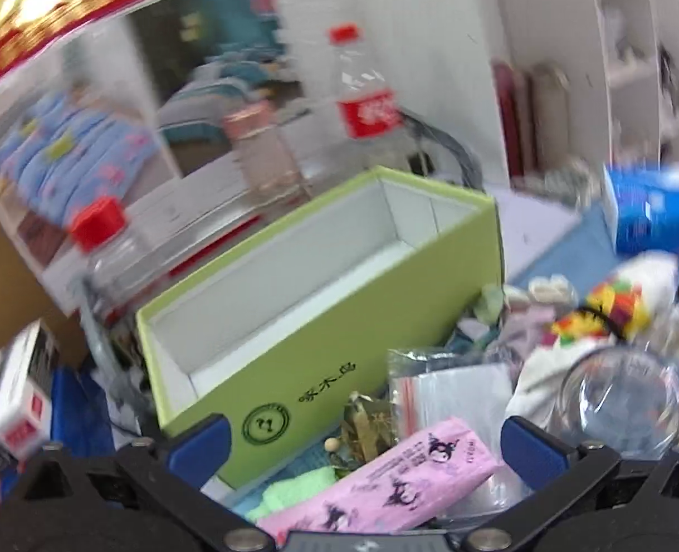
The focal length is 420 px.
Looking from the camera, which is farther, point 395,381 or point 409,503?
point 395,381

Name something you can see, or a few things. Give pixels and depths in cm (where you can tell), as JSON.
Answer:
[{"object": "pink tissue pack", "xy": [390, 488], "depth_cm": 14.7}, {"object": "glass bowl", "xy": [624, 399]}, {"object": "green open-top box", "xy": [334, 293]}, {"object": "green cloth", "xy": [295, 491]}]

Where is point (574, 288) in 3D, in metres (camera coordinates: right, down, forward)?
(0.218, 0.007, 0.343)

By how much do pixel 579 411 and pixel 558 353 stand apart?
0.062 m

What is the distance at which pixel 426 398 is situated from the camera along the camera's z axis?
0.789 ft

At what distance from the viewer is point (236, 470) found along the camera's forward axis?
0.267m

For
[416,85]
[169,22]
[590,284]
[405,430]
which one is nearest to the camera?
[405,430]

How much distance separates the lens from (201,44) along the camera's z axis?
419 millimetres

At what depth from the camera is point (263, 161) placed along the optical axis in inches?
15.83

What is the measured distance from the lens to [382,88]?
1.383ft

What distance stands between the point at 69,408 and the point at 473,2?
1.881ft

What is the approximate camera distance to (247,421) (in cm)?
25.7

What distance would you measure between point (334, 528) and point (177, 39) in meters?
0.493

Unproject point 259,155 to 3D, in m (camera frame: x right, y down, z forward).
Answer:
(-0.080, -0.121, 0.398)

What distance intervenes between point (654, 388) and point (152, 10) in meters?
0.559

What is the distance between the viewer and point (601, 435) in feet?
0.473

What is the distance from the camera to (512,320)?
0.897 feet

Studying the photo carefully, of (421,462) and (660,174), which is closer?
(421,462)
